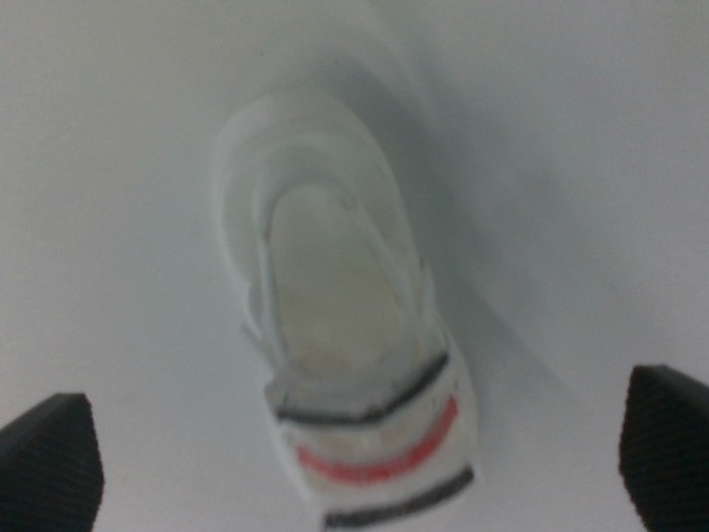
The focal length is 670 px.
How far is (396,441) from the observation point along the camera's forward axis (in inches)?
7.09

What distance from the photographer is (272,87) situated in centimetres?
17.6

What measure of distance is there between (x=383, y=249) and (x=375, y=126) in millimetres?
34

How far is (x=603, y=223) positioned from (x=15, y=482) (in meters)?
0.17

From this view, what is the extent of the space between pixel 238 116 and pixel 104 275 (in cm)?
5.7

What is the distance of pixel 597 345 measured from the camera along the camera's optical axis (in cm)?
20.7

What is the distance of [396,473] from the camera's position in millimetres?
185

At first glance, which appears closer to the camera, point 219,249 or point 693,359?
point 219,249

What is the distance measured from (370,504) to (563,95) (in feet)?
0.41

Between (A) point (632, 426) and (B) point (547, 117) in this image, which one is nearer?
(A) point (632, 426)

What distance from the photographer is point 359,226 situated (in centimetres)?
17.7

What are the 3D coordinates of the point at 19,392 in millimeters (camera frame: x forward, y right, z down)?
(185, -93, 35)

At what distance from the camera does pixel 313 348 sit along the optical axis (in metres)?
0.18

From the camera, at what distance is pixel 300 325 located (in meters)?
0.18

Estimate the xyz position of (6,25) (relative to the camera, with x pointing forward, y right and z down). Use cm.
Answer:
(16.5, -8.7, -6.0)

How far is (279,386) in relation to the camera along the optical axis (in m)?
0.18

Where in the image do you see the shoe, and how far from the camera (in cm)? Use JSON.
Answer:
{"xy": [346, 371], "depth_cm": 18.4}

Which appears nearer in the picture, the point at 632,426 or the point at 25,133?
the point at 632,426
